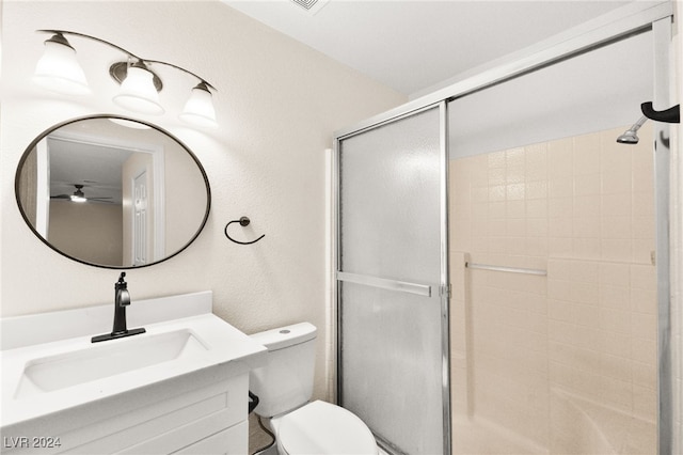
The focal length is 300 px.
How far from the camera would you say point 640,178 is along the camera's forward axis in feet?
4.88

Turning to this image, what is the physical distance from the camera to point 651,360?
4.77ft

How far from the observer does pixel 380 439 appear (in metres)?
1.59

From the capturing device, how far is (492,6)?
4.84ft

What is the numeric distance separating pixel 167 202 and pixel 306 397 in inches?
45.0

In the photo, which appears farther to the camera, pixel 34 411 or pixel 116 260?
pixel 116 260

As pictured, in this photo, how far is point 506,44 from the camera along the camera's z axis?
1.76 m

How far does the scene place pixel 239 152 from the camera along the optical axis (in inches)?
58.4

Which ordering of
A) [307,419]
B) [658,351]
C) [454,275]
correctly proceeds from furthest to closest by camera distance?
[454,275], [307,419], [658,351]

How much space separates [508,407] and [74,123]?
2.65 metres

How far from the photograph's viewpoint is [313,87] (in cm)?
181

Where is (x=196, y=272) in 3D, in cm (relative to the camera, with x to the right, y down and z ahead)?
(-65, 21, 135)

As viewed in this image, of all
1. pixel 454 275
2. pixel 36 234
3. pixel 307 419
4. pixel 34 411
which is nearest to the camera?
pixel 34 411

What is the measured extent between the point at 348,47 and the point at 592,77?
53.7 inches

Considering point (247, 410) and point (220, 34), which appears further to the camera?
point (220, 34)

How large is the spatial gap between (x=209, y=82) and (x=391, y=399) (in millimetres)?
1803

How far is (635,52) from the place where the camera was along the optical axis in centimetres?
152

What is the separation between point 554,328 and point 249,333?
1.71 m

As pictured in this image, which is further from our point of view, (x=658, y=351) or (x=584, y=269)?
(x=584, y=269)

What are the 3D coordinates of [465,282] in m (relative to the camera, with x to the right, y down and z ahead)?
(0.88, 0.39, 2.11)

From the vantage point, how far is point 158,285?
125cm

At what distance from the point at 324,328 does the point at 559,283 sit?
1391 mm

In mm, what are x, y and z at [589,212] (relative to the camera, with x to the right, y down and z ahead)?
(1365, -85, 1646)
